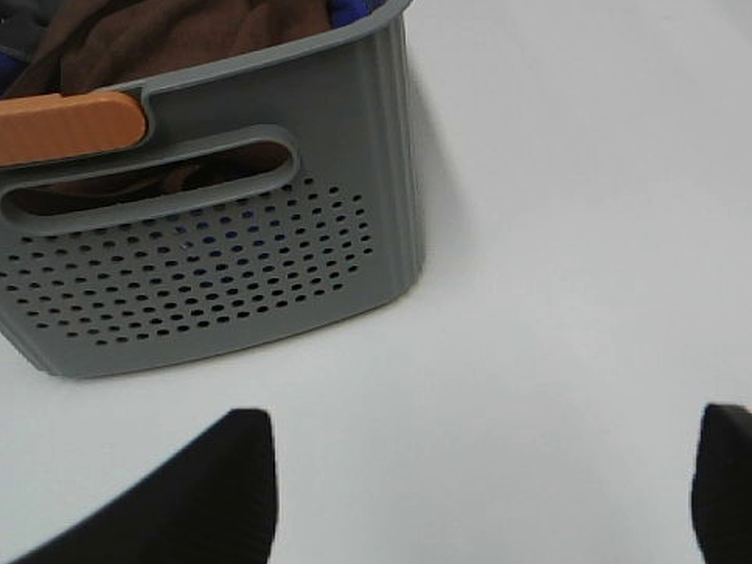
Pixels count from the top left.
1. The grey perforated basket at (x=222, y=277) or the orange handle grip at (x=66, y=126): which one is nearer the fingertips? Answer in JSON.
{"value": "orange handle grip"}
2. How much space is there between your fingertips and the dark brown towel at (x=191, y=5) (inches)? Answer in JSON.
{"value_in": 17.7}
